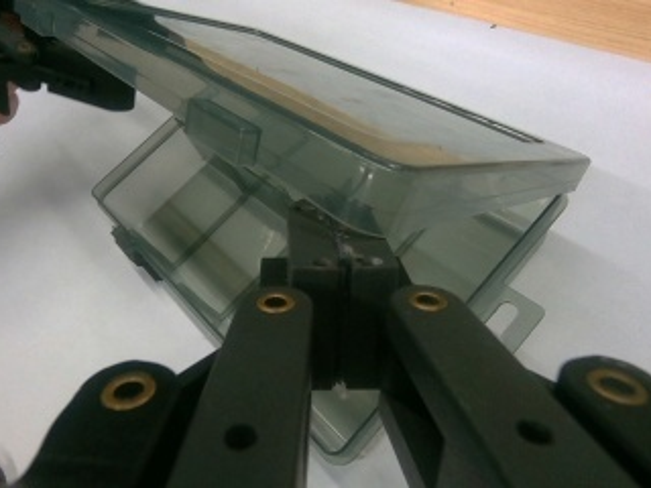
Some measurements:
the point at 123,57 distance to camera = 140 millimeters
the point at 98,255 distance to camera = 271 millimeters
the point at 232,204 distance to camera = 260 millimeters
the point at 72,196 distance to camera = 308 millimeters
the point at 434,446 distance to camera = 71 millimeters
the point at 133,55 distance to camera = 137 millimeters
